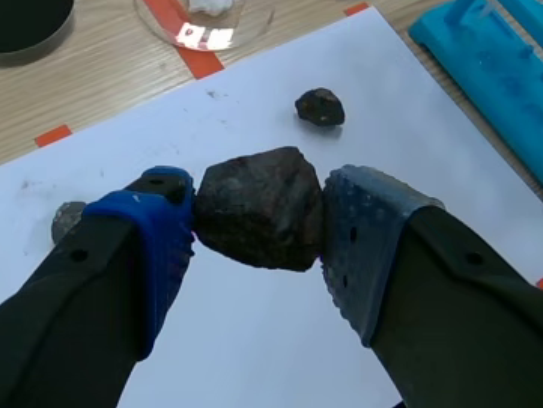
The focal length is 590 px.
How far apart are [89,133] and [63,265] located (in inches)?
9.51

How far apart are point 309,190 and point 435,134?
0.252m

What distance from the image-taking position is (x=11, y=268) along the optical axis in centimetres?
28.4

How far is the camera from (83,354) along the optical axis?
92mm

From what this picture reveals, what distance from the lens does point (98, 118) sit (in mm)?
329

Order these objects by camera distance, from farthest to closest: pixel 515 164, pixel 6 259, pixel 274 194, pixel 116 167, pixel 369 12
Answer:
pixel 369 12, pixel 515 164, pixel 116 167, pixel 6 259, pixel 274 194

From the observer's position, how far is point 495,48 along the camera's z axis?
38.7cm

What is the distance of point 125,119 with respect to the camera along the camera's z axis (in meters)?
0.332

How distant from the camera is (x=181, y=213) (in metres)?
0.131

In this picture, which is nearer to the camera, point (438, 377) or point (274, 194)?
point (438, 377)

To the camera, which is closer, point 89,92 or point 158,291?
point 158,291

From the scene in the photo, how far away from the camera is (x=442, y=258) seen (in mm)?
104

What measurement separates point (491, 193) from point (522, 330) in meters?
0.289

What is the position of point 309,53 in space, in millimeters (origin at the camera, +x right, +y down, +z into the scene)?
(23, -95, 378)

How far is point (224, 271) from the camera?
1.004 ft

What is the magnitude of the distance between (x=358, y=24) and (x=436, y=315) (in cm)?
32.2

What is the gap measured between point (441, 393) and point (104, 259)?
0.063m

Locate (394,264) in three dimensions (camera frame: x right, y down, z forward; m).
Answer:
(0.024, 0.012, 0.118)

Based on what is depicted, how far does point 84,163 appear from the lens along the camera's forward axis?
0.316 m

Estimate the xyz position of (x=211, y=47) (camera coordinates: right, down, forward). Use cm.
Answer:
(-3.8, -9.7, 36.5)

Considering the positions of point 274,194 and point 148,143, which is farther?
point 148,143

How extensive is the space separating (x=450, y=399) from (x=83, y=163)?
0.841 ft

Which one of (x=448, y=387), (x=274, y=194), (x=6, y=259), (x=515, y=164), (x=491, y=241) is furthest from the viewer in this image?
(x=515, y=164)
